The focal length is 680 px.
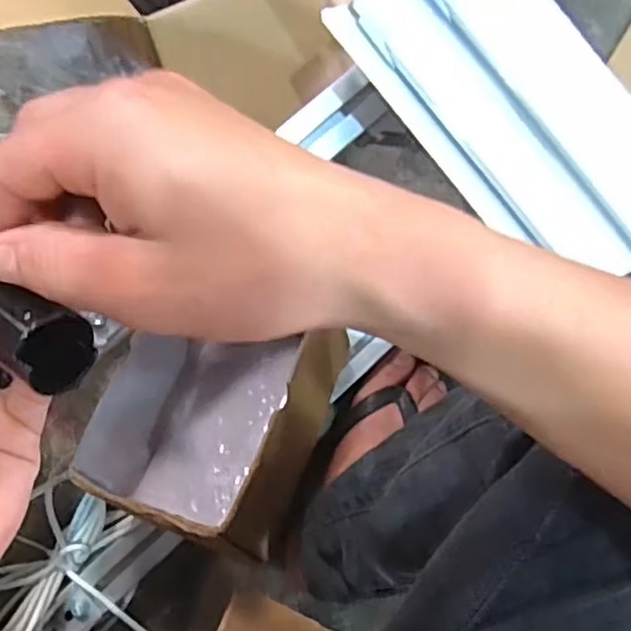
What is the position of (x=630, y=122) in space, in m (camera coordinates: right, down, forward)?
(0.196, -0.123, 0.486)

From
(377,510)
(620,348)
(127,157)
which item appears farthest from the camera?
(377,510)

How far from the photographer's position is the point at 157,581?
61.0 centimetres

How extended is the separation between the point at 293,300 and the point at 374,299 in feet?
0.070

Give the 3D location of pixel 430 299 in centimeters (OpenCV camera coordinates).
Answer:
(2.8, -0.4, 18.8)

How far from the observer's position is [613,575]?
298mm

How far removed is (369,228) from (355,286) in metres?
0.016

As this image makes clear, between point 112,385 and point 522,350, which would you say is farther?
point 112,385

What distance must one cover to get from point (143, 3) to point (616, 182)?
36.4cm

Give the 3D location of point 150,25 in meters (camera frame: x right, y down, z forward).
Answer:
(-0.127, -0.213, 0.499)

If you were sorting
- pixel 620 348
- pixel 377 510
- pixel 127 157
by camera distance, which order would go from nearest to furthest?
pixel 127 157
pixel 620 348
pixel 377 510

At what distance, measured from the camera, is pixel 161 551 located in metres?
0.569

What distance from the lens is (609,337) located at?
0.638ft

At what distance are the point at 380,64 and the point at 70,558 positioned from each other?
46.2cm

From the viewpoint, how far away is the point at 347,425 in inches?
24.27

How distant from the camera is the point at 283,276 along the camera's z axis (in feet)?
0.587

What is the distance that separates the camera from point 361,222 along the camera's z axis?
184 millimetres

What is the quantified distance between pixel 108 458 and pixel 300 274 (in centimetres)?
39.0

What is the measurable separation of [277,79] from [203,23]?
0.076 meters

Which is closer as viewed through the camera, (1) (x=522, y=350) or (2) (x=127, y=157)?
(2) (x=127, y=157)

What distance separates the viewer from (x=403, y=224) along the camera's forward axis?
7.42 inches

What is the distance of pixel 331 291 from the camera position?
0.598 feet
